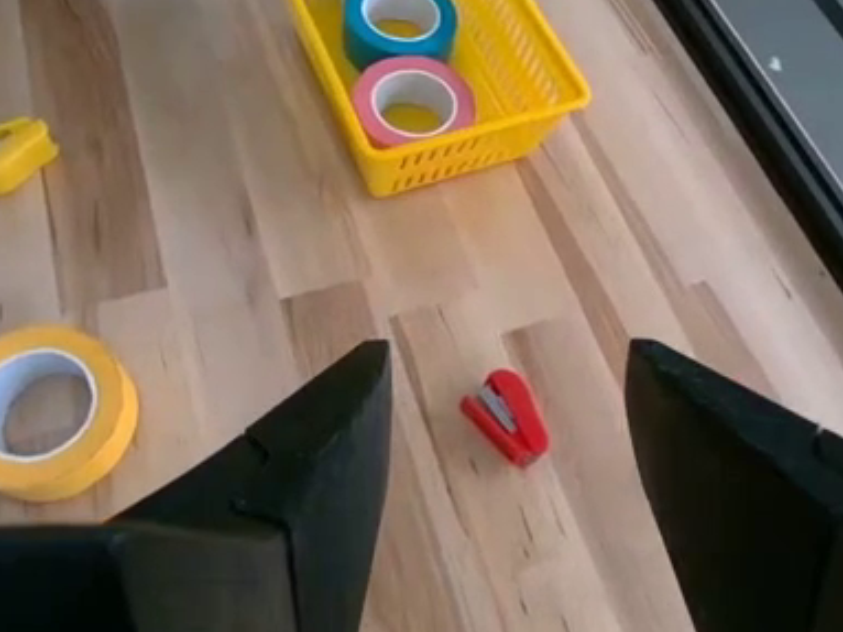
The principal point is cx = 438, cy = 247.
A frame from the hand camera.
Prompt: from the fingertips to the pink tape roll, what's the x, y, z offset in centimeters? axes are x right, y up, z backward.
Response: (-3.2, 10.1, -24.8)

